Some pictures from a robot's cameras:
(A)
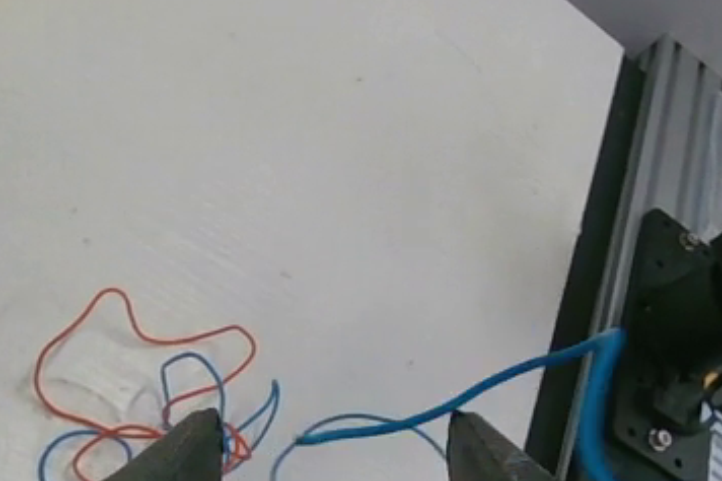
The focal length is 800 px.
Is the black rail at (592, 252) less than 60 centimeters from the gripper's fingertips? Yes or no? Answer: yes
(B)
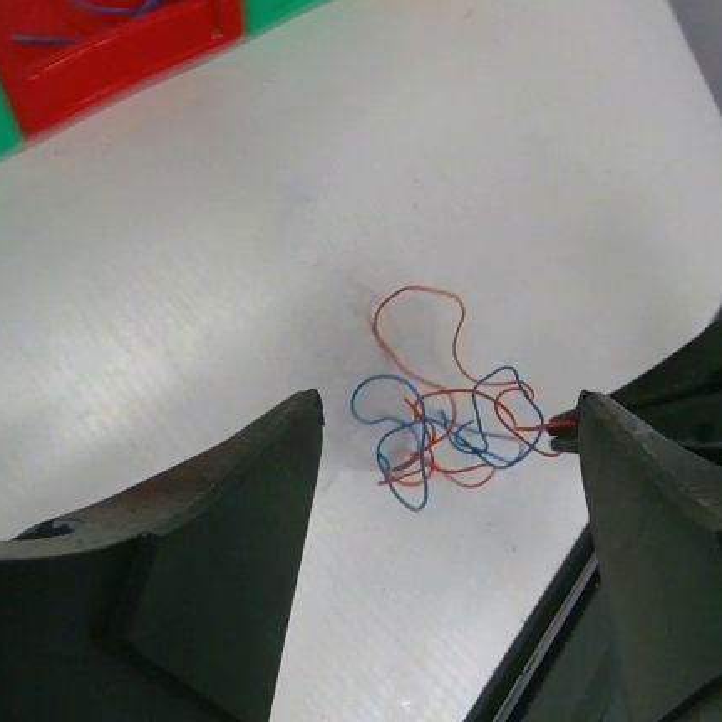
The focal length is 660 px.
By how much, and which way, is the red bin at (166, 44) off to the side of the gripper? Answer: left by 13.0 centimeters
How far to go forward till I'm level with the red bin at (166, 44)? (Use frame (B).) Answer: 20.7 centimeters
